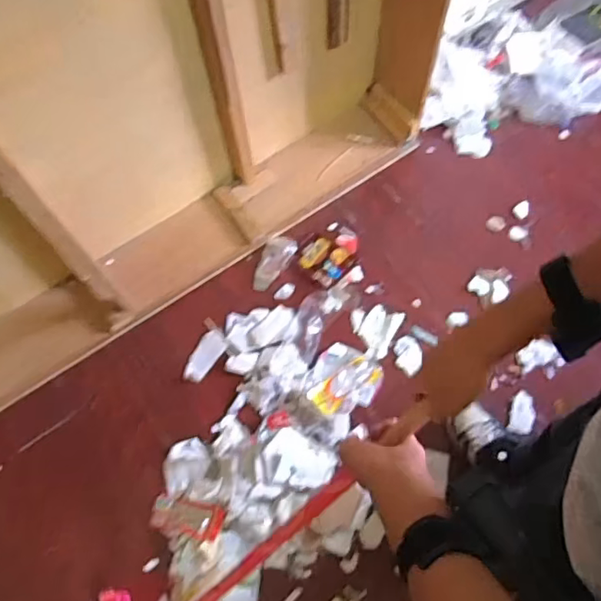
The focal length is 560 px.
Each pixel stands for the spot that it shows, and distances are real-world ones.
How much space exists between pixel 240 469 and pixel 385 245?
2.294 ft

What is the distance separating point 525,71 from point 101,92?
1.27 m

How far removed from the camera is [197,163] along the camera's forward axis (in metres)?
1.47

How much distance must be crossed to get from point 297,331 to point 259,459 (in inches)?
13.04

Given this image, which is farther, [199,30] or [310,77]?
[310,77]

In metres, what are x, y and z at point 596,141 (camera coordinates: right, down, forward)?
(0.868, -0.467, 1.635)

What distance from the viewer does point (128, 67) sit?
1163mm

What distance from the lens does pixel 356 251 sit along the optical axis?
1.52 meters

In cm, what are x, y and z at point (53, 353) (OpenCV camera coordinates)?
(-63.1, 13.6, 142.4)

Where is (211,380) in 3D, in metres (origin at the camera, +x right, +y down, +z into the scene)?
(-0.222, 0.201, 1.397)

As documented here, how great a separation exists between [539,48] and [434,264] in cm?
81.6

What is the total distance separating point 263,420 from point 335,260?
45.7cm

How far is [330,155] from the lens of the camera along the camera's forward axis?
157.9 cm

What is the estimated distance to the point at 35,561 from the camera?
1.26m

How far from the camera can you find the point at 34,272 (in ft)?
4.53

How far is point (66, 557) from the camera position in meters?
1.26

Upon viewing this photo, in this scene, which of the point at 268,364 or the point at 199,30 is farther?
the point at 268,364

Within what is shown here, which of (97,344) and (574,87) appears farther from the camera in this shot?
(574,87)

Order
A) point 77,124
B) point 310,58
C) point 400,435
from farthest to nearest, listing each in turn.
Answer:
1. point 310,58
2. point 77,124
3. point 400,435

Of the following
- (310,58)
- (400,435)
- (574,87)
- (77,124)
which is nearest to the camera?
(400,435)

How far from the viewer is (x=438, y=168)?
1.62m

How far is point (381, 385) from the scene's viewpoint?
4.522ft

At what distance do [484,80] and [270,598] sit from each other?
1.54 m
